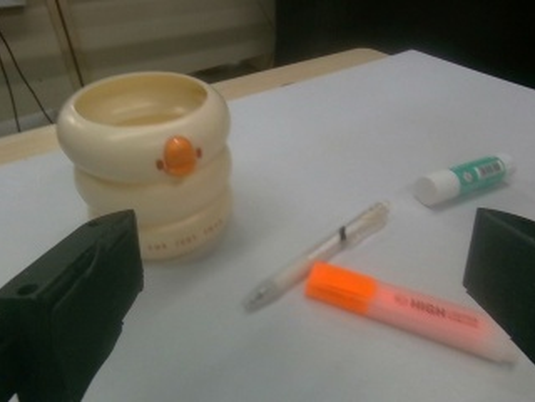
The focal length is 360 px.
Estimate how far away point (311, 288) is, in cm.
22.6
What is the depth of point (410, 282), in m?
0.244
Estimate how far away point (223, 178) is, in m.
0.240
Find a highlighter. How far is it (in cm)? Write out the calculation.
Location: (458, 325)
Edges: (408, 330), (420, 293)
Size in pixels = √((420 − 408)² + (330 − 293)²) = 39 px
Real size ≈ 2.3 cm
Distance = focal length × real size / size in pixels = 360 × 2.3 / 39 = 21.2 cm
